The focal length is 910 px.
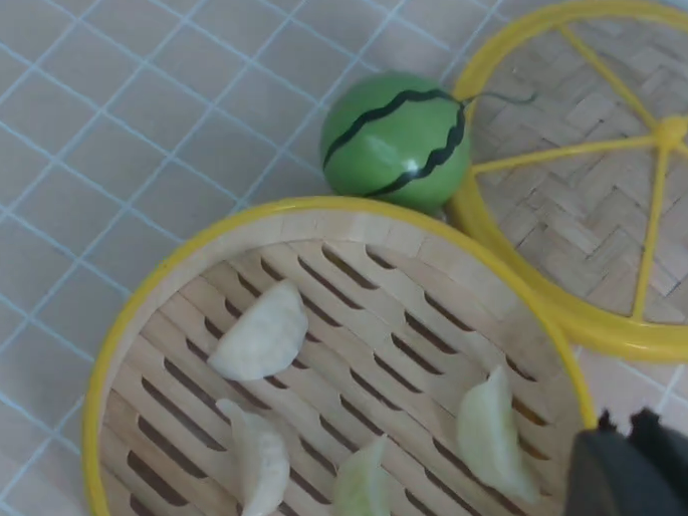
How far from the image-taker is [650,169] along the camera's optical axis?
1.626 feet

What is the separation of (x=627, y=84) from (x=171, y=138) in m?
0.254

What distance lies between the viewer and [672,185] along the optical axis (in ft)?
1.622

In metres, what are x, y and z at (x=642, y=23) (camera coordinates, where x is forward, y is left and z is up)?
(0.552, -0.172, 0.136)

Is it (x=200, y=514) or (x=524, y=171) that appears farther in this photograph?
(x=524, y=171)

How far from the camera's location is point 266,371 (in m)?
0.420

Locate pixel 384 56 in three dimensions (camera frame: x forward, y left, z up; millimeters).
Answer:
(547, -23, 119)

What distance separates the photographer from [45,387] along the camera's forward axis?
44.1 centimetres

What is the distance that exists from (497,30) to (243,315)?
0.854 feet

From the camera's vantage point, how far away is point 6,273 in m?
0.463

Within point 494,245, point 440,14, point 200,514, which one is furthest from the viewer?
point 440,14

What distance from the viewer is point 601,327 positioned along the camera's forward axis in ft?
1.540

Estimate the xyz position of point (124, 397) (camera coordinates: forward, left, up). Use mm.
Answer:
(413, 102, -64)

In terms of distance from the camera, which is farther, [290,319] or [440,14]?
[440,14]

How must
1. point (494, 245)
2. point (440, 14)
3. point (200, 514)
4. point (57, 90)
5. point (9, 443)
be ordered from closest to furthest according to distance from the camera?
point (200, 514)
point (9, 443)
point (494, 245)
point (57, 90)
point (440, 14)

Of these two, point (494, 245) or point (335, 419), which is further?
point (494, 245)

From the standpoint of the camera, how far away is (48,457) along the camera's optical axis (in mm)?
427

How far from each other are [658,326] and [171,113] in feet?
0.932

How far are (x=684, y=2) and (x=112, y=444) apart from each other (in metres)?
0.433

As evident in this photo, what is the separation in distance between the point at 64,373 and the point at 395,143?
0.199 metres

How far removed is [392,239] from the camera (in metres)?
0.448

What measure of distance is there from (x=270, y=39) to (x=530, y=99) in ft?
0.508

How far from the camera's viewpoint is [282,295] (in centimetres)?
42.5
